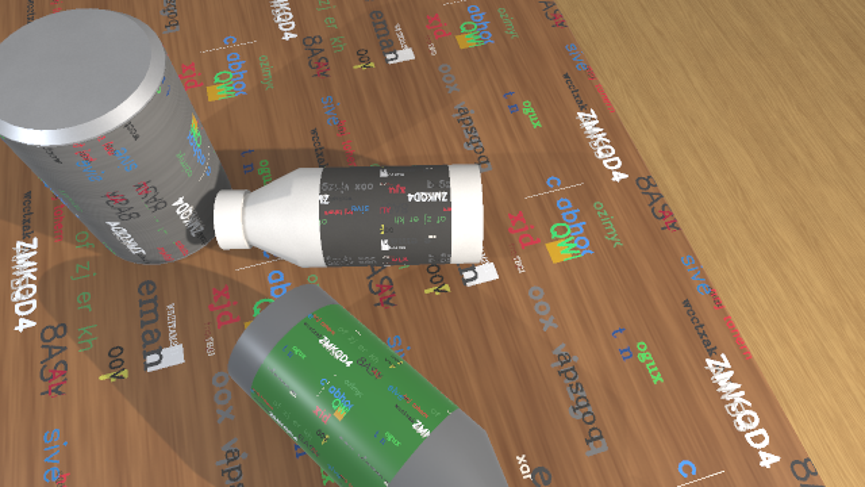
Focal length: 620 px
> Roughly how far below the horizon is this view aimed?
62 deg
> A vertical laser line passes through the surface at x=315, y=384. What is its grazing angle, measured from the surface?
73 deg
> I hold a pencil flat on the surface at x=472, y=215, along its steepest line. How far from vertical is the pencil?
57 deg
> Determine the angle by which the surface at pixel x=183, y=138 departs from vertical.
0 deg
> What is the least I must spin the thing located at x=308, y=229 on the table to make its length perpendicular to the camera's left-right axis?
87 deg
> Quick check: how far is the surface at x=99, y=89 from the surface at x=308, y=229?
10 cm
